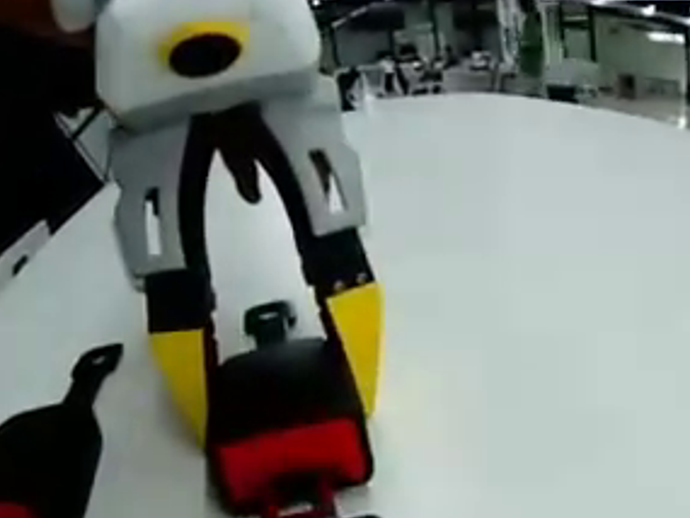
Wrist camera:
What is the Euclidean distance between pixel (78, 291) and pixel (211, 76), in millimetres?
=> Estimated: 290mm.
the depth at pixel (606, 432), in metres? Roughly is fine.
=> Estimated at 0.16m.
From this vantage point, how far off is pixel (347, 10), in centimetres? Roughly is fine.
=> Maybe 599cm.
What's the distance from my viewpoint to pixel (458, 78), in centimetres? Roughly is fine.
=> Roughly 521cm from the viewpoint.
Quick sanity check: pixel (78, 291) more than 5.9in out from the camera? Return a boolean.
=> true
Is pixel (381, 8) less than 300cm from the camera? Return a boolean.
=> false
